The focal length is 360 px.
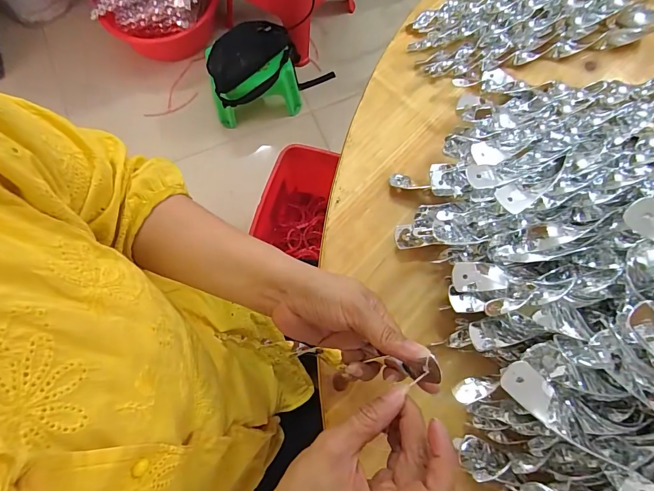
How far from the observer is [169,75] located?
53.52 inches

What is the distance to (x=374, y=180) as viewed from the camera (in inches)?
15.79

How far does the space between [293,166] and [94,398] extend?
2.778 feet

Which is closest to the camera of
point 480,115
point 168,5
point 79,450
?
point 79,450

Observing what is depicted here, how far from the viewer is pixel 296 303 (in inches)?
10.51

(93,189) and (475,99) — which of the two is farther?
(475,99)

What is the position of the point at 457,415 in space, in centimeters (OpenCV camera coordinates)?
(12.1, 15.7, 33.9)

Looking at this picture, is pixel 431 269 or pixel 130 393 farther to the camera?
pixel 431 269

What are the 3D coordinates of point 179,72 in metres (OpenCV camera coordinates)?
(-0.554, -0.651, 1.357)

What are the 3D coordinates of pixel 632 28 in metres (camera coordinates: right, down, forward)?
(0.364, -0.259, 0.437)

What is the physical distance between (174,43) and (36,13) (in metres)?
0.516

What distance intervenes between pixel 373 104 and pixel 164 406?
1.199ft

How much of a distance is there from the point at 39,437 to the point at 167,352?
0.095 metres

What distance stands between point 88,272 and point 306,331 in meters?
0.157

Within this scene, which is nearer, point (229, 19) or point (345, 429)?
point (345, 429)

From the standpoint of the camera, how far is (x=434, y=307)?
369 mm

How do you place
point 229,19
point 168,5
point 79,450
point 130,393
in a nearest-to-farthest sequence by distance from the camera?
point 79,450 → point 130,393 → point 168,5 → point 229,19

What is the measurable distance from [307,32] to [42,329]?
129.7cm

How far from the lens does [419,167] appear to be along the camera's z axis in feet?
1.340

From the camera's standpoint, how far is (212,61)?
43.04 inches

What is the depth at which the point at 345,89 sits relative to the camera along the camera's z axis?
4.289 feet

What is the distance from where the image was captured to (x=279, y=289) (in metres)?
0.274

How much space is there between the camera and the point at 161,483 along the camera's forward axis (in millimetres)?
233
